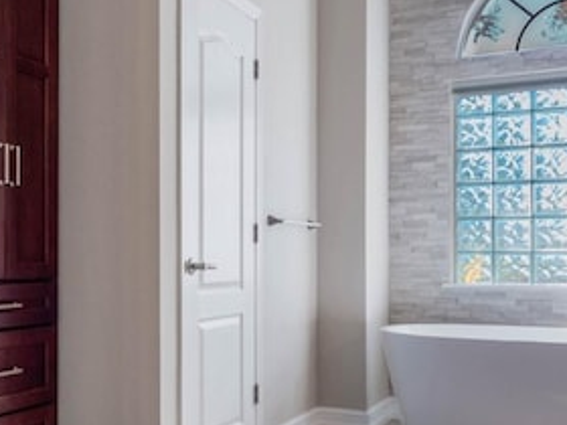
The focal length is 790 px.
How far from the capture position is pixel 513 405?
366 cm

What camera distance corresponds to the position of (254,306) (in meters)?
3.52

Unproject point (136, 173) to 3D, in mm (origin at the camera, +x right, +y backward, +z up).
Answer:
(-527, -2804, 143)

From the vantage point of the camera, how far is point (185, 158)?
2934 mm

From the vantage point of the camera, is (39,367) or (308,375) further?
(308,375)

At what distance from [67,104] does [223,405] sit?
1.36 metres

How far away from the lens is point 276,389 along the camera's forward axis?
385 centimetres

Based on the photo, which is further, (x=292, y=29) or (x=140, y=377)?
(x=292, y=29)

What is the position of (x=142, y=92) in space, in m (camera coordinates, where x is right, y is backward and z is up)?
(-0.50, -2.81, 0.43)

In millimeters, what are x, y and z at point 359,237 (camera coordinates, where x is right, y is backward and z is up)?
(399, -4457, -142)

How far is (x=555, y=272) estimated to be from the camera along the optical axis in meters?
4.81

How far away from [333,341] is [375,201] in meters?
0.84

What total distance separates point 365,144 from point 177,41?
180 centimetres

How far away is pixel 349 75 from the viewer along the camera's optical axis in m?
4.54

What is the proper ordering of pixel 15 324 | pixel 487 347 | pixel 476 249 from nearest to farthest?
1. pixel 15 324
2. pixel 487 347
3. pixel 476 249

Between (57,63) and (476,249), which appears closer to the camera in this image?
(57,63)

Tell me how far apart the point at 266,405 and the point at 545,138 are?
7.75ft

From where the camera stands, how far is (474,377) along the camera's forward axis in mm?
3715

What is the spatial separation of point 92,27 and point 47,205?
26.8 inches

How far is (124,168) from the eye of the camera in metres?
2.82

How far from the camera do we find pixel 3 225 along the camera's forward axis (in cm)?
262

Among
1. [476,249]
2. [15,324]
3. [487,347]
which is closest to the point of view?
[15,324]

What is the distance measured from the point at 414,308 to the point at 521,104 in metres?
1.34
